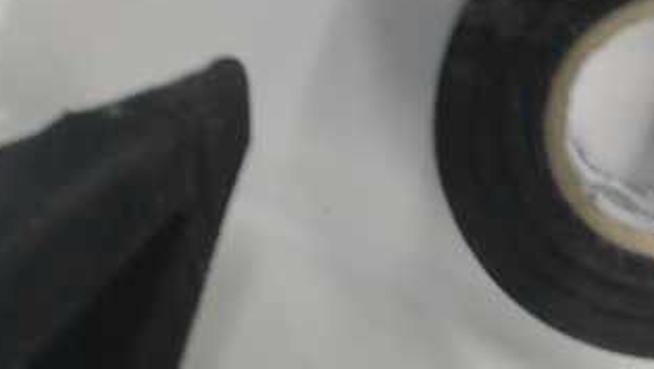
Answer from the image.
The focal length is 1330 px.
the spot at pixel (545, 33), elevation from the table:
19 mm
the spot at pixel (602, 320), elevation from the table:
18 mm
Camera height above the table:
192 mm
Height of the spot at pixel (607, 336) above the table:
18 mm
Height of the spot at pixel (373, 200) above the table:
0 mm
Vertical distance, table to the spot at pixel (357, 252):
0 mm
